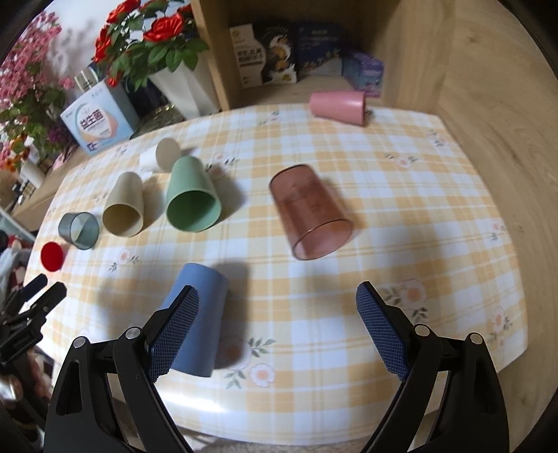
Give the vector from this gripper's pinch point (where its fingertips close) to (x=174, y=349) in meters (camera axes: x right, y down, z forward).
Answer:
(-0.046, 0.016, -0.051)

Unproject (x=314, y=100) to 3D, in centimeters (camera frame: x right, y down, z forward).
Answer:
(7.5, -25.5, 36.1)

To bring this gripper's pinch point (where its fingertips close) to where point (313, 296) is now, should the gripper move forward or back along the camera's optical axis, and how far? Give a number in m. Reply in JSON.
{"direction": "forward", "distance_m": 0.095}

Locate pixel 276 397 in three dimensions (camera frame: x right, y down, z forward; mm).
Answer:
(1, 170, 172)

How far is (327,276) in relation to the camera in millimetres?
234

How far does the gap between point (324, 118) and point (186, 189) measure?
1.037 ft

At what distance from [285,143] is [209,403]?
0.40m

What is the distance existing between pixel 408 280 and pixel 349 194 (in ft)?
0.47

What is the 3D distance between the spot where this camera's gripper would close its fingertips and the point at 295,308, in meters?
0.10

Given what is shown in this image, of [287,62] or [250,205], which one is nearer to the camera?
[250,205]

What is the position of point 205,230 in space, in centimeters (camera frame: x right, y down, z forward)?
(-9.5, -0.1, 28.4)

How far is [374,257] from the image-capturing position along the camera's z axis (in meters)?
0.24

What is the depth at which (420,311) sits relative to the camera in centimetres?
19.5

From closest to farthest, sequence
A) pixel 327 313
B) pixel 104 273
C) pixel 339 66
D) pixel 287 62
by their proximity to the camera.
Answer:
pixel 327 313
pixel 104 273
pixel 287 62
pixel 339 66

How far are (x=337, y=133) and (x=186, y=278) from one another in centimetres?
34.9

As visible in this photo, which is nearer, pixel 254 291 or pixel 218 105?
pixel 254 291

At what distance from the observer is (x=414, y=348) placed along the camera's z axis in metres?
0.06

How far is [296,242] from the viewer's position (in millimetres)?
202

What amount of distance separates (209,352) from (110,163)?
22.12 inches

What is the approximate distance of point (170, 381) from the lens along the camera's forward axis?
0.608ft

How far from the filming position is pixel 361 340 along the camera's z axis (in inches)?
7.55

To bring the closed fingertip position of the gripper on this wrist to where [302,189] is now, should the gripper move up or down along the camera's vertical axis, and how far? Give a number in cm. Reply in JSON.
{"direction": "up", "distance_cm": 8.0}

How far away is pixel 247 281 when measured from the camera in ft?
0.79

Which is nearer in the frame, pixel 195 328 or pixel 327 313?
pixel 195 328

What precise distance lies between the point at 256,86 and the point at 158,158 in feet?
1.44

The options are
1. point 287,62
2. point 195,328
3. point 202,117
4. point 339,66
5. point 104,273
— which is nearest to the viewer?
point 195,328

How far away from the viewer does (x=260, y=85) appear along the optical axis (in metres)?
0.56
